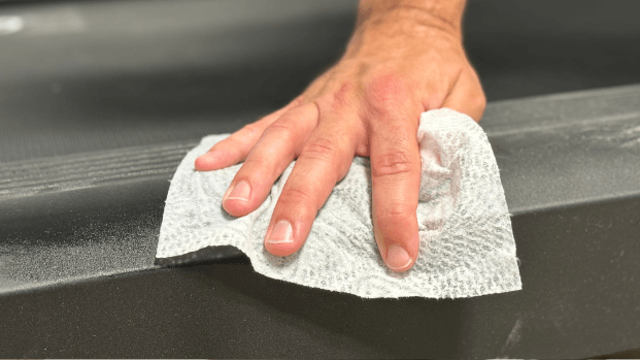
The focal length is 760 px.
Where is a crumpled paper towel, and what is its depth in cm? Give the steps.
Pixel: (348, 226)
Opposite edges: (163, 226), (509, 220)
Apparent span = √((509 - 163)² + (226 - 220)²) = 346 px
True span ≈ 22.5 cm
Distance = focal length · true span / apparent span = 760 · 22.5 / 346 = 49.4 cm
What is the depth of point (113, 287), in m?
0.481
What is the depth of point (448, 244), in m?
0.495
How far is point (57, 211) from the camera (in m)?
0.528
